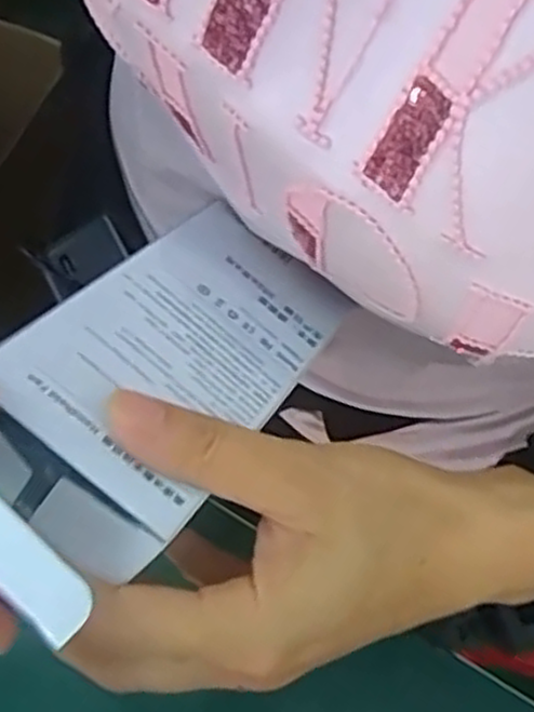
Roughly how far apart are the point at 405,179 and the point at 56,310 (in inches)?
4.52

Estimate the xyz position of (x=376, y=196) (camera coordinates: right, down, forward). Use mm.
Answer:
(26, -38, 194)

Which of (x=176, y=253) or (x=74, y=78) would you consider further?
(x=74, y=78)

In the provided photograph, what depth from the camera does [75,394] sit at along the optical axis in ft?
0.749

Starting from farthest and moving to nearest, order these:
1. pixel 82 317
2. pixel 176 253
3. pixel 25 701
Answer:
pixel 25 701 > pixel 176 253 > pixel 82 317

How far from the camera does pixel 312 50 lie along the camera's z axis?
0.629 feet

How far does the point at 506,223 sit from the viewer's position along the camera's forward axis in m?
0.181

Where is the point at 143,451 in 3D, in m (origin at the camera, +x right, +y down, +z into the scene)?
(-0.033, 0.026, 0.218)

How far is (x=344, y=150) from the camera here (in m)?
0.196

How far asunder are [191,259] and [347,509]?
0.374 feet

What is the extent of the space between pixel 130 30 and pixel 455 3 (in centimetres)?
8.8

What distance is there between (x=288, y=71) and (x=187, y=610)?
0.144 meters

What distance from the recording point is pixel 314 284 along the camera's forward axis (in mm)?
326

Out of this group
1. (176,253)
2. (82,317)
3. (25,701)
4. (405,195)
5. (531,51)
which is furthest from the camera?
(25,701)

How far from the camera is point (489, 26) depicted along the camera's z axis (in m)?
0.172

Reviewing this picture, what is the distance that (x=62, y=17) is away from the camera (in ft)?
3.306

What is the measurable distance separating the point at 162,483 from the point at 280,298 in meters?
0.108

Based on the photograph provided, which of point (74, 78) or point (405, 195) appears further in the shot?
point (74, 78)

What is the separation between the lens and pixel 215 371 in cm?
26.6

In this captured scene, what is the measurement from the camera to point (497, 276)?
19.2cm

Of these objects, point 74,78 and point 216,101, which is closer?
point 216,101

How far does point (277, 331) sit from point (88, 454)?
0.100 metres

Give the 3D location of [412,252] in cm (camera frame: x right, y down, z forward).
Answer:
(3.5, -2.5, 19.8)
